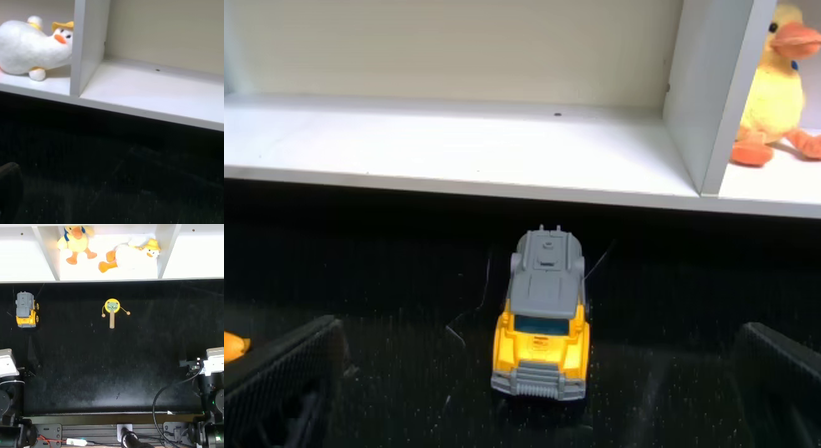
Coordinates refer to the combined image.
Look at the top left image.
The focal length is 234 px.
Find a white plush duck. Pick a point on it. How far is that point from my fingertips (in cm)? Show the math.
Where the fingertips would meet: pixel (134, 170), depth ~ 9.9 cm
White plush duck: pixel (32, 46), depth ~ 31.3 cm
Forward = object depth - fingertip depth = 31.3 - 9.9 = 21.4 cm
Right of the fingertips ~ -13.6 cm
Down from the fingertips ~ -10.0 cm
Straight-line distance = sqrt(forward**2 + right**2 + down**2) = sqrt(21.4**2 + (-13.6)**2 + (-10.0)**2) = 27.3 cm
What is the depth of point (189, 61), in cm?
49.2
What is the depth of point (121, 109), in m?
0.32
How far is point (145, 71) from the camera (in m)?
0.45
